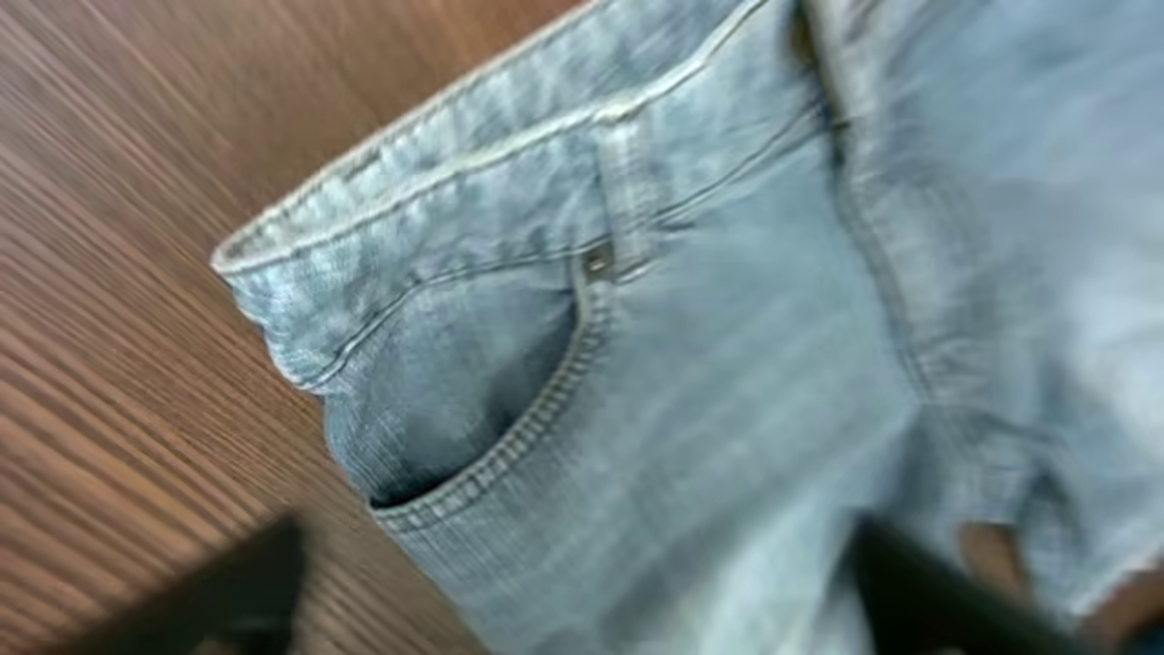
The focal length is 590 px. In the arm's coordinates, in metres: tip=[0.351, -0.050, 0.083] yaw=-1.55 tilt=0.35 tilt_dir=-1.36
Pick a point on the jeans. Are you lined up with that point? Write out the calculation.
Jeans: at (710, 297)
Spot straight below the gripper: (474, 327)
Offset right in the image ≈ 0.081 m
Offset up in the image ≈ 0.001 m
Image right, in the arm's axes = (cos(yaw), sin(yaw)) = (cos(-1.55), sin(-1.55)) = (0.021, -1.000)
Image up, in the arm's axes = (-sin(yaw), cos(yaw)) = (1.000, 0.021)
Move = offset right × image right + offset up × image up = 0.081 × (0.021, -1.000) + 0.001 × (1.000, 0.021) = (0.003, -0.081) m
Target = tip + move = (0.351, -0.050) + (0.003, -0.081) = (0.354, -0.131) m
Distance to move = √(0.003² + (-0.081)²) = 0.081 m
Lined up (within 0.02 m)? 0.081 ≥ 0.02, so no
